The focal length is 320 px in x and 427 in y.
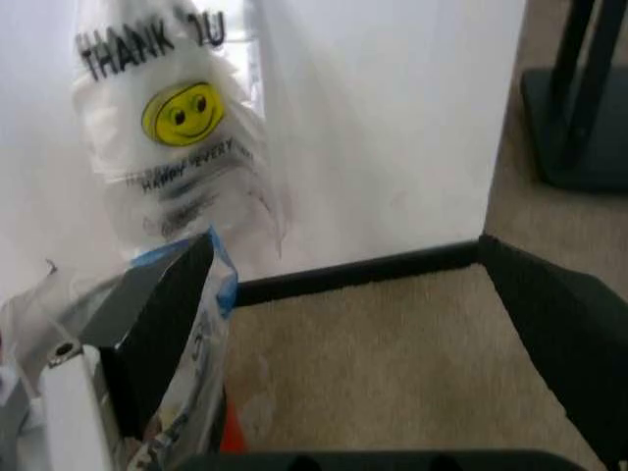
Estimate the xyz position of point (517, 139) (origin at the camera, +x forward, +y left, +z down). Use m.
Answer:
(0.828, -0.545, -0.193)

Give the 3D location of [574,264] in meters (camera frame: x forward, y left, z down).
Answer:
(0.624, -0.525, 0.040)

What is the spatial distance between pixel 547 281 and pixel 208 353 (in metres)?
0.339

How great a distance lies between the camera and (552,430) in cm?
48.2

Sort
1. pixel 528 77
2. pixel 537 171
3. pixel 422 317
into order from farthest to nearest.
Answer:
pixel 528 77, pixel 537 171, pixel 422 317

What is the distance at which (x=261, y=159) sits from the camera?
434 millimetres

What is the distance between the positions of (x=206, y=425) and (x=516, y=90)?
3.475ft

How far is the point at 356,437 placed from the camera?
1.706 ft

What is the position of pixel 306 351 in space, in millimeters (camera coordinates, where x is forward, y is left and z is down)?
(624, 7, 168)

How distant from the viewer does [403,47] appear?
451mm

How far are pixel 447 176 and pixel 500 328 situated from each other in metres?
0.233

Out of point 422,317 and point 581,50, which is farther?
point 581,50

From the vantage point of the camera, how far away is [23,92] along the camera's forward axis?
469 millimetres

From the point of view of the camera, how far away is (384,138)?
52.2cm

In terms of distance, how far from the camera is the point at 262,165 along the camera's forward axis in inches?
17.43

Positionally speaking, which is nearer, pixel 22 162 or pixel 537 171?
pixel 22 162

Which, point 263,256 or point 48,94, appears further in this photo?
point 263,256

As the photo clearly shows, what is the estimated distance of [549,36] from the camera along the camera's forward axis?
1.015 metres

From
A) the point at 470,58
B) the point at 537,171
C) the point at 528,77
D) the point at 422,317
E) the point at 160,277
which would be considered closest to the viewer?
the point at 160,277

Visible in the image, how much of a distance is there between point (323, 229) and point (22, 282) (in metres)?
0.643

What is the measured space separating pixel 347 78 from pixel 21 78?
0.477 metres

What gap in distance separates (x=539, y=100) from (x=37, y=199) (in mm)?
1166

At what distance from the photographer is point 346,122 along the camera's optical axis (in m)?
0.506
